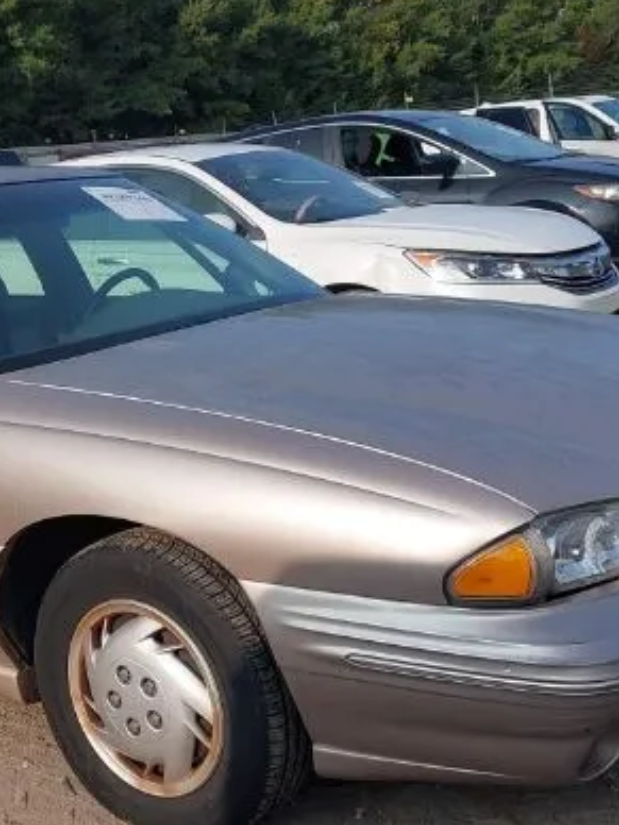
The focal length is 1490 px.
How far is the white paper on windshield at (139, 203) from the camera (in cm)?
457.8
